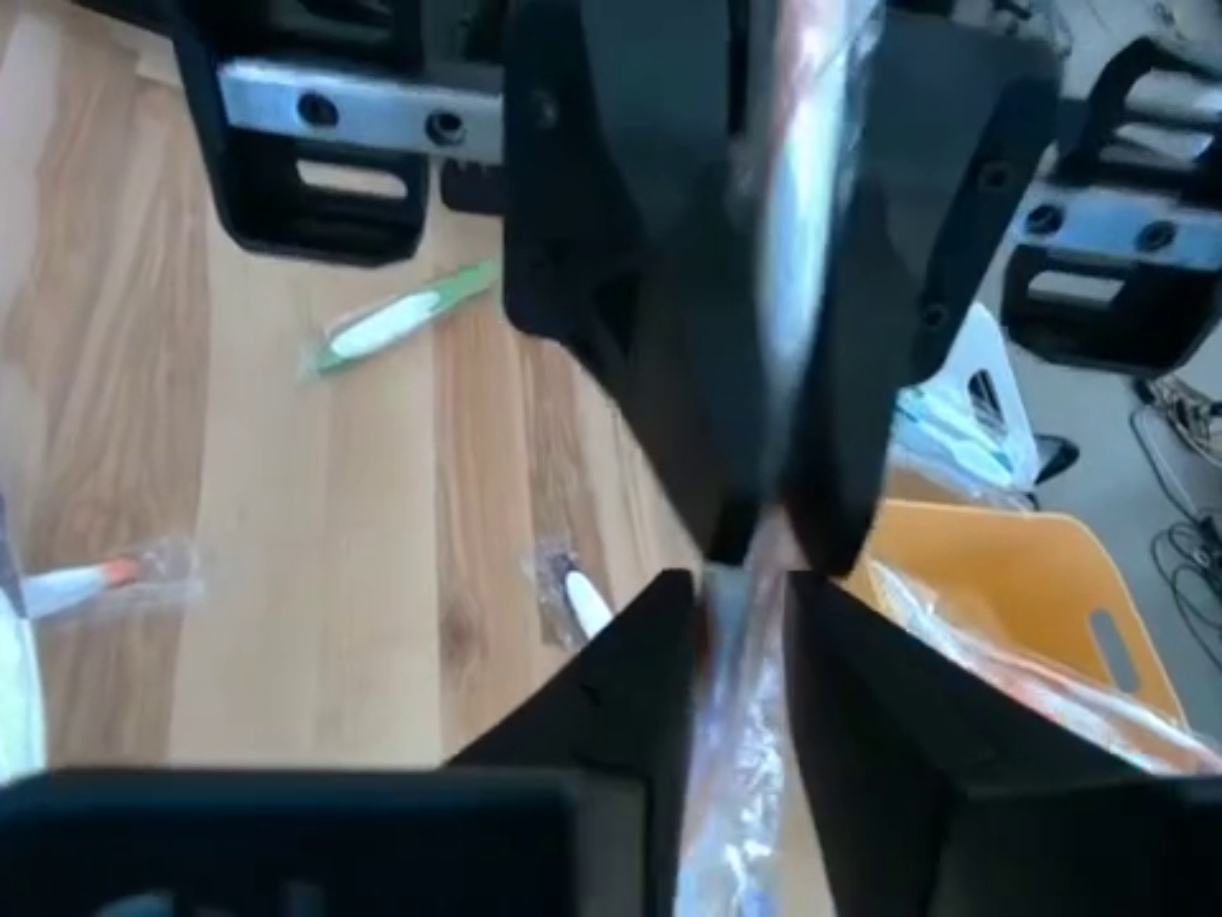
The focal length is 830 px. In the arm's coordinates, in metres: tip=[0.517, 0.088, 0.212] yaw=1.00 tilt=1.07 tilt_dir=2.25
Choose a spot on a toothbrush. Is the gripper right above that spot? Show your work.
Toothbrush: pixel (3, 653)
Going straight down, the gripper lands at: (344, 864)
Error right in the image: about -0.108 m
Error up in the image: about 0.040 m
Image right, in the arm's axes = (cos(yaw), sin(yaw)) = (cos(1.00), sin(1.00)) = (0.540, 0.841)
Image up, in the arm's axes = (-sin(yaw), cos(yaw)) = (-0.841, 0.540)
Move = error right * image right + error up * image up = -0.108 * (0.540, 0.841) + 0.040 * (-0.841, 0.540) = (-0.092, -0.069) m
Target = tip + move = (0.517, 0.088) + (-0.092, -0.069) = (0.425, 0.019) m
Length of the move = sqrt((-0.092)^2 + (-0.069)^2) = 0.115 m
Lined up (within 0.02 m)? 0.115 >= 0.02, so no
